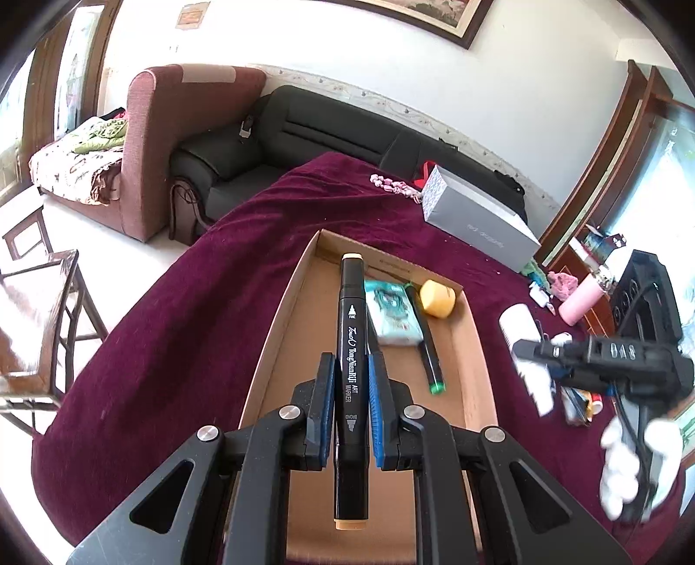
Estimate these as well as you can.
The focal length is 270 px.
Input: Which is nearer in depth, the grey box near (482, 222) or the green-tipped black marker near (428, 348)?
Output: The green-tipped black marker.
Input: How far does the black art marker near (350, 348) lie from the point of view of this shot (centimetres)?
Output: 11.9 cm.
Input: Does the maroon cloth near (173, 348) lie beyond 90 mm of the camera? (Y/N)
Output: Y.
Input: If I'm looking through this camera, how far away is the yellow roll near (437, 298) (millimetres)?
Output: 291 mm.
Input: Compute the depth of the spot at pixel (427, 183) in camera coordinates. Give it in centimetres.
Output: 61.1 cm.
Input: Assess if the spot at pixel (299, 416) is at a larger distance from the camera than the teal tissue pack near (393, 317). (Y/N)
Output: N.
